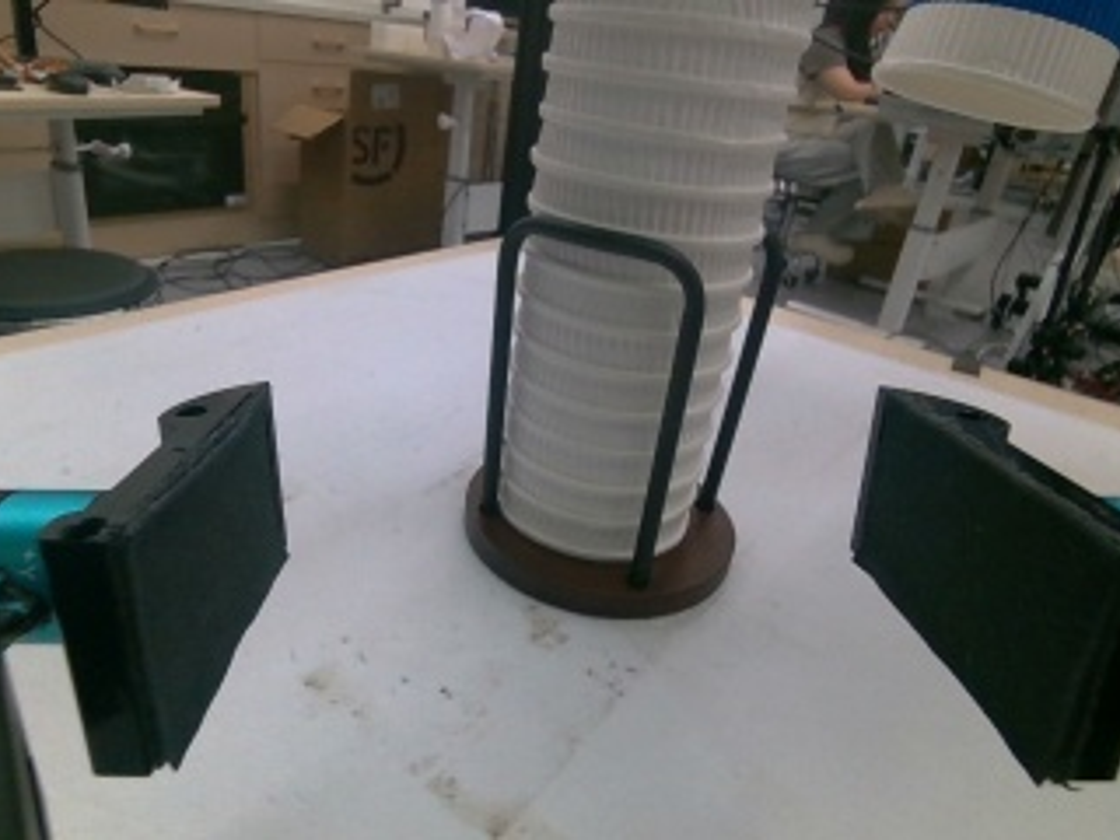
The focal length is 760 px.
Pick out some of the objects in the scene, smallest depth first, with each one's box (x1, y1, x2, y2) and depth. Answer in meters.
1. white plastic cup stack: [500, 0, 816, 560]; 0.208 m
2. black metal cup holder: [466, 217, 784, 616]; 0.273 m
3. white desk: [364, 49, 514, 245]; 2.160 m
4. white desk: [878, 98, 1015, 332]; 2.498 m
5. cardboard box: [276, 70, 448, 266]; 2.582 m
6. wooden drawer cabinet: [259, 14, 371, 66]; 2.663 m
7. wooden drawer cabinet: [256, 63, 350, 220]; 2.716 m
8. cardboard box: [833, 210, 952, 280]; 3.164 m

